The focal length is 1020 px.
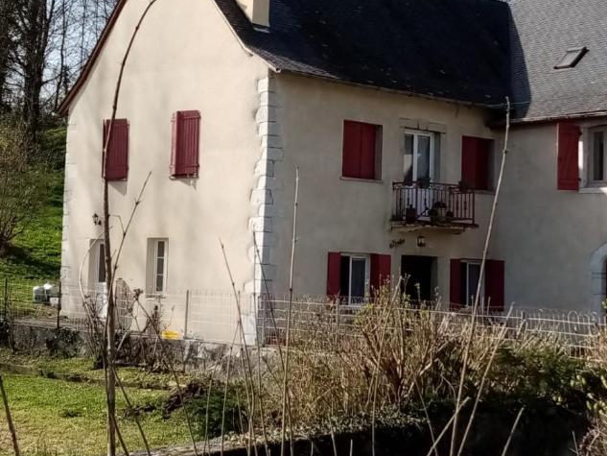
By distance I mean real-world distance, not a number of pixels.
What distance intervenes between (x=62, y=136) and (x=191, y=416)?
25.4m

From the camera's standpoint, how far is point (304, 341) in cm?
852

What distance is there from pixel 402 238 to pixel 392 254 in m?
0.37

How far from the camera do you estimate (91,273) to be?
19425 millimetres

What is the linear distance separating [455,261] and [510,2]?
7721 millimetres

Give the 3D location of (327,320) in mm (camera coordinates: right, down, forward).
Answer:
(223, 853, 9509)

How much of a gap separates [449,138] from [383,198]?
198 cm

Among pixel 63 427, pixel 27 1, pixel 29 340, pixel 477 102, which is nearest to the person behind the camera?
pixel 63 427

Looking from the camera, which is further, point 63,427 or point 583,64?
point 583,64

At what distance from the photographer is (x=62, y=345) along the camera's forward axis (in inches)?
629

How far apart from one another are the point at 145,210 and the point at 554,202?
754cm

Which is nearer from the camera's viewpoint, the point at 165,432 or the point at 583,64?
the point at 165,432

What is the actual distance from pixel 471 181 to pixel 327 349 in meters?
11.7

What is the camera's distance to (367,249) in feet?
58.4

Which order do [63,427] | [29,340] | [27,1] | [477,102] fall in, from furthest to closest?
[27,1] → [477,102] → [29,340] → [63,427]

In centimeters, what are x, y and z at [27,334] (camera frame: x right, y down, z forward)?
(-440, 169, 1642)

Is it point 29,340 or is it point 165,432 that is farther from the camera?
point 29,340

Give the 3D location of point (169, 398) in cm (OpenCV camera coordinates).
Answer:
(-146, 186, 1122)

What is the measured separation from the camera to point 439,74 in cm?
1941

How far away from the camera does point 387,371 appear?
313 inches

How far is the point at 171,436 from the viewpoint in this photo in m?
9.94

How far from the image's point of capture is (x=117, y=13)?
19962mm

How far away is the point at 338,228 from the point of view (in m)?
17.4
